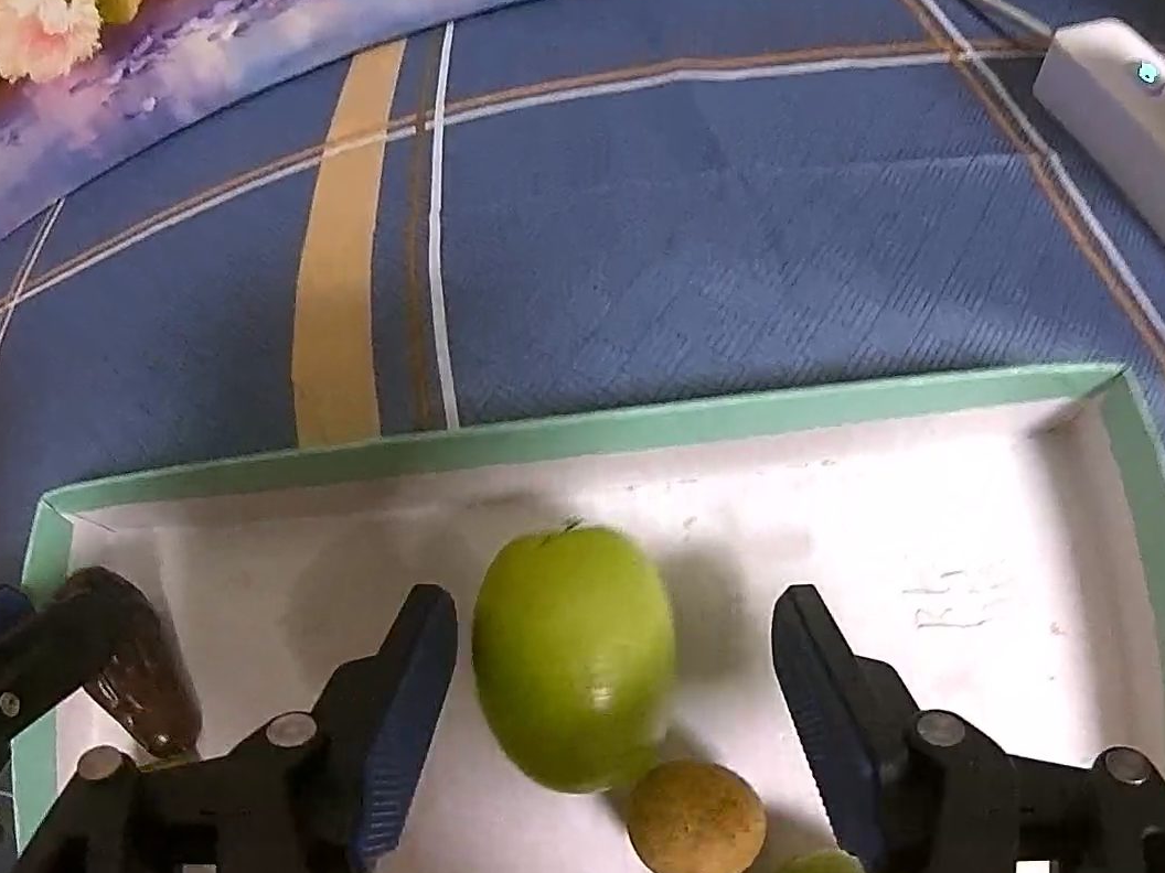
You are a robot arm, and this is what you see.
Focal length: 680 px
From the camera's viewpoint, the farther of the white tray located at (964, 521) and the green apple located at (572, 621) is the white tray.
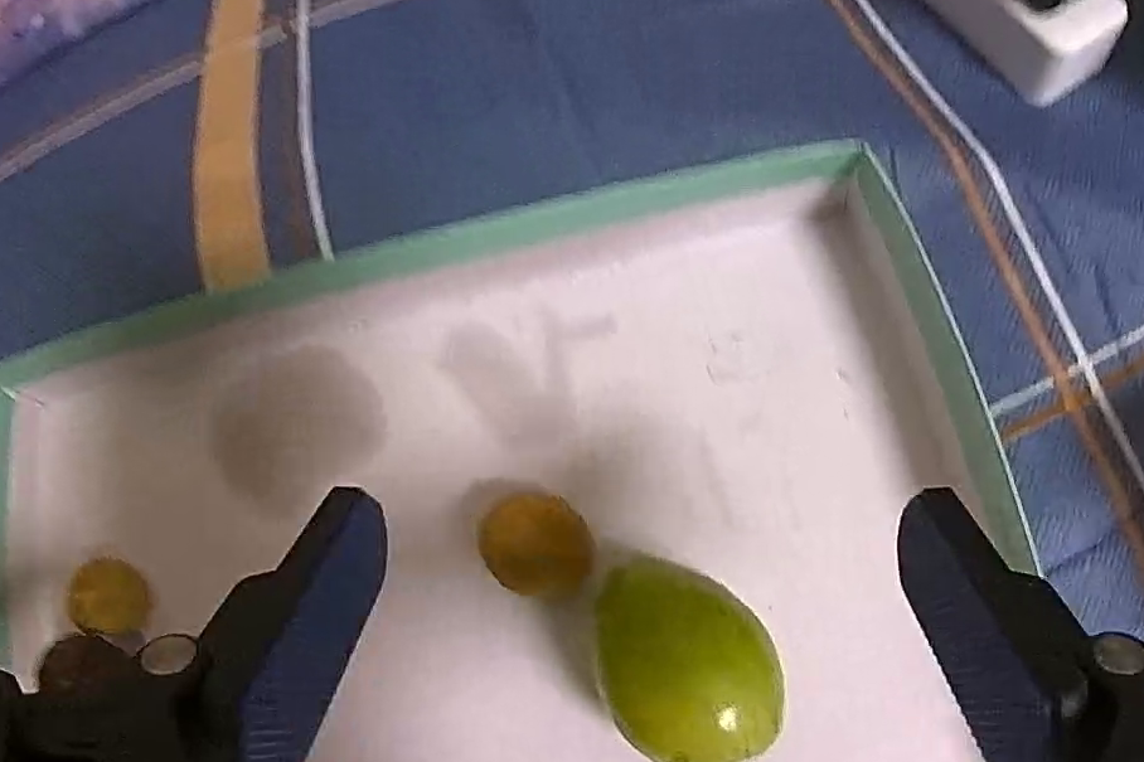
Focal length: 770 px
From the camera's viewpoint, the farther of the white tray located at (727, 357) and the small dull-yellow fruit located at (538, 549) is the white tray.
